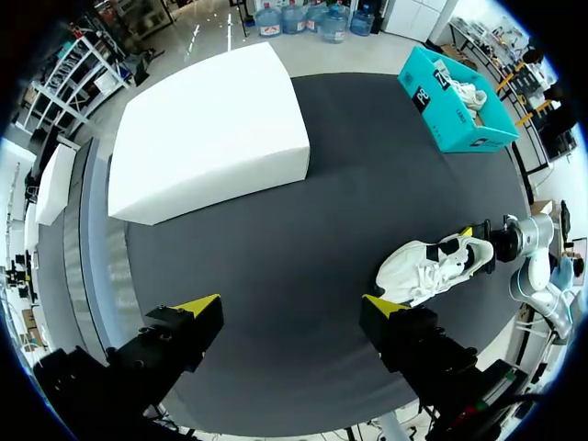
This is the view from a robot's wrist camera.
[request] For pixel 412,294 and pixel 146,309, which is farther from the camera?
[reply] Pixel 146,309.
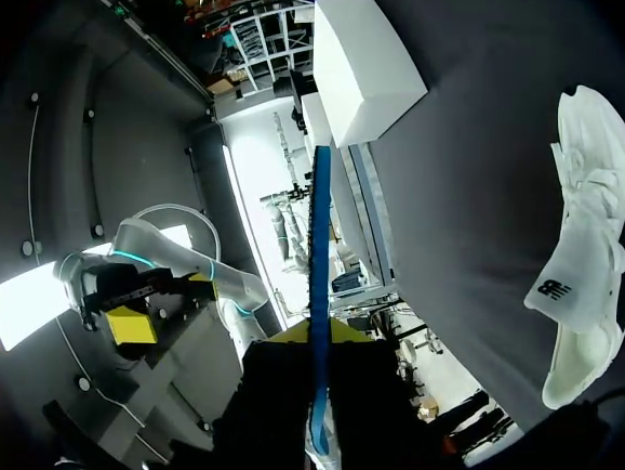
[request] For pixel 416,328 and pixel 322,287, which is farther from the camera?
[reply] Pixel 416,328.
